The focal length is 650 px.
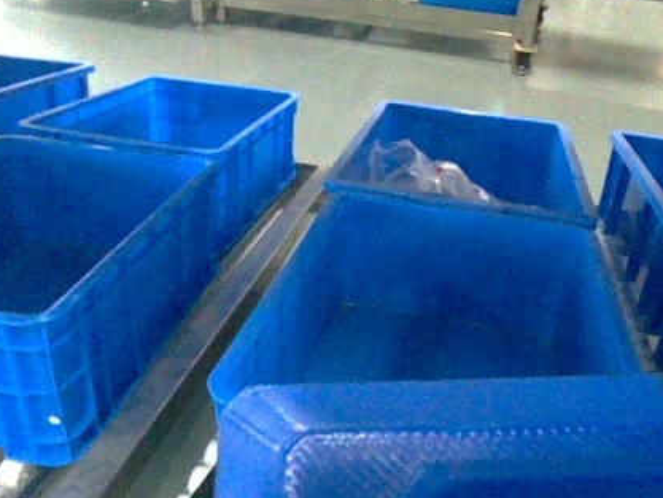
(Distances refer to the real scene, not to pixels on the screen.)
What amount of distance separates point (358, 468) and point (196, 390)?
662 millimetres

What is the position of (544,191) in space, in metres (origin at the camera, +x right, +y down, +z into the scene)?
(0.387, -0.104, 1.153)

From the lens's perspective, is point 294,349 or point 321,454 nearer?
point 321,454

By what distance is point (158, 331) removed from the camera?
0.744m

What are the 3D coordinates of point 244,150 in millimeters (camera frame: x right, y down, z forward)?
(-131, -148, 997)

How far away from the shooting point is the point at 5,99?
1135 mm

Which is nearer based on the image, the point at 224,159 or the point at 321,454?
the point at 321,454

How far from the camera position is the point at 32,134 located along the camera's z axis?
96.2 centimetres

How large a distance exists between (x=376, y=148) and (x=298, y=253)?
48.1 centimetres

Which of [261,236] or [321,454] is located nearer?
[321,454]

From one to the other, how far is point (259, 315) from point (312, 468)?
46.6 cm

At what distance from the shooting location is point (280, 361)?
59.9 cm

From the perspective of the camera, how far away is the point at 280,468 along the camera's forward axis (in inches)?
2.88

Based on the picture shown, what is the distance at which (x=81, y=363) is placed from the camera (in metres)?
0.580

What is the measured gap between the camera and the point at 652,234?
0.828m

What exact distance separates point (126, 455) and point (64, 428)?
5.8 cm

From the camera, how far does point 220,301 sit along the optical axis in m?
0.849
